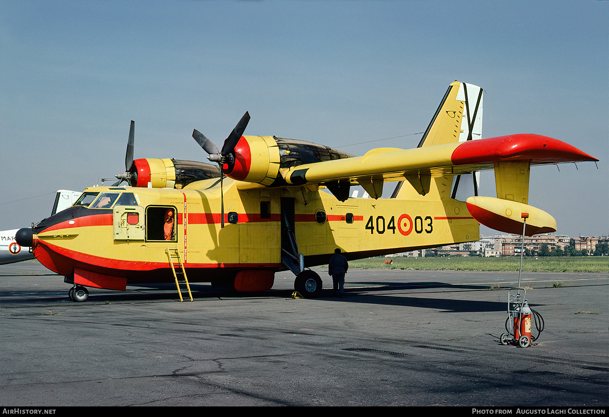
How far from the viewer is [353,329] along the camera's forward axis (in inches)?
462

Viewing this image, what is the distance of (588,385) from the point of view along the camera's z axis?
6465mm

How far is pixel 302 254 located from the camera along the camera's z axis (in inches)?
835

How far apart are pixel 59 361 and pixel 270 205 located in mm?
13078

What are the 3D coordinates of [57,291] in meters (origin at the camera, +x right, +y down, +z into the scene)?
(-10.53, 3.55, 23.66)

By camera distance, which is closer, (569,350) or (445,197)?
(569,350)

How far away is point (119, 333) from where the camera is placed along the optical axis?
11.0 m

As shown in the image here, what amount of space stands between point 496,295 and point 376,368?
1381 centimetres

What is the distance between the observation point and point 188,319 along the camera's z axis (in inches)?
525

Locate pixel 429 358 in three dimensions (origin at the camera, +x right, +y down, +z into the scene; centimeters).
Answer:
(188, 225, 831)

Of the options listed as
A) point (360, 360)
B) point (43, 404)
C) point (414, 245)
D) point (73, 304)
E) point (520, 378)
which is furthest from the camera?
point (414, 245)

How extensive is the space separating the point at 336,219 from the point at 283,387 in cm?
1563

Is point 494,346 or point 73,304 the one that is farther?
point 73,304

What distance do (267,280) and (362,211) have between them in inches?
190

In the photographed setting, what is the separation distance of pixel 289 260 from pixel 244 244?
184 centimetres

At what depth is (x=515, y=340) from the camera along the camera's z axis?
9406 millimetres

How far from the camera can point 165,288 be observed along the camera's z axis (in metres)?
26.6

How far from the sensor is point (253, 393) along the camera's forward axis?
6.30 metres

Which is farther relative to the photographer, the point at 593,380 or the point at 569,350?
the point at 569,350

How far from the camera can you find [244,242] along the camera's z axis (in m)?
20.3

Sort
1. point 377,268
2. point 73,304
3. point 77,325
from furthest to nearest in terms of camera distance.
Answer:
point 377,268 > point 73,304 > point 77,325

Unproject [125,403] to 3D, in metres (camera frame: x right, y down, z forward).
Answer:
(-1.90, 2.06, 5.87)

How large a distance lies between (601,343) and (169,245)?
1379 cm
